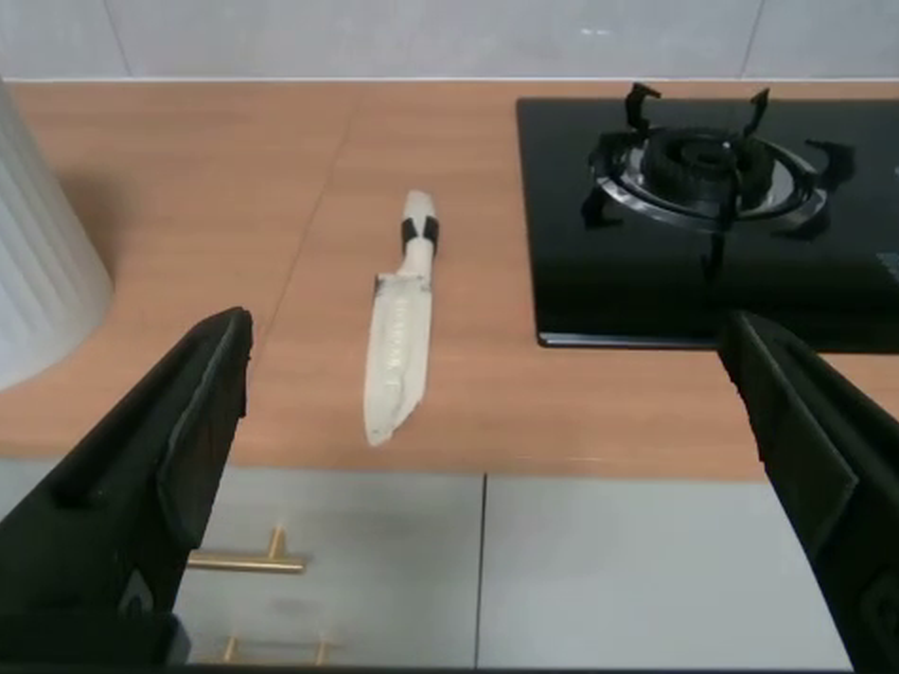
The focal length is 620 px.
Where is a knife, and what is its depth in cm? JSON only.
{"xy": [398, 351], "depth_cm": 40.4}
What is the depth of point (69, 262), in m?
0.418
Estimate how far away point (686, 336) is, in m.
0.429
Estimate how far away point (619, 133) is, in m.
0.613
